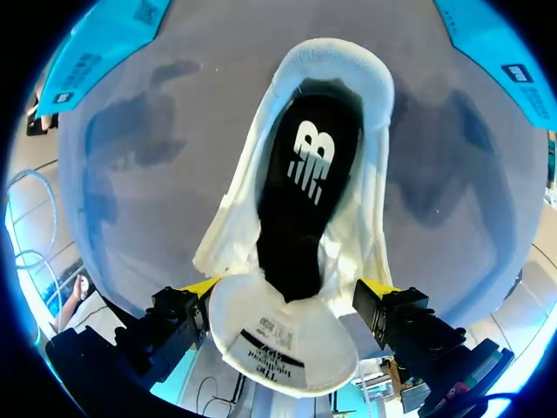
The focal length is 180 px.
In this image, the depth of the spot at pixel 150,225 is roughly 0.21 m.
The distance from the camera to the spot at pixel 191,114 is 0.15 m.
Relative to the camera, the spot at pixel 425,141 sits at a depth of 0.15 m.
Of the two, the spot at pixel 418,151 and the spot at pixel 421,239, the one nearest the camera is the spot at pixel 418,151.
The camera is separated from the spot at pixel 402,217 by 0.18 m.
The z-distance from the camera to the spot at pixel 176,228 is 0.21 m.
